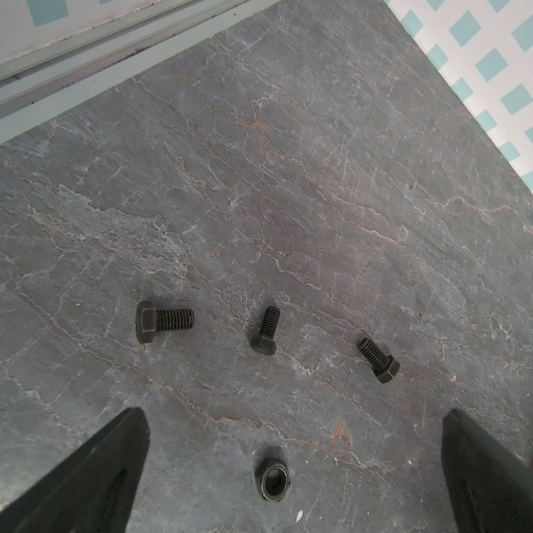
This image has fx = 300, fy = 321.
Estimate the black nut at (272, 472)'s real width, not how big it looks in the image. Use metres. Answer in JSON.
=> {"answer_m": 0.023}
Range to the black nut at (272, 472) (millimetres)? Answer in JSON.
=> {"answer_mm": 205}
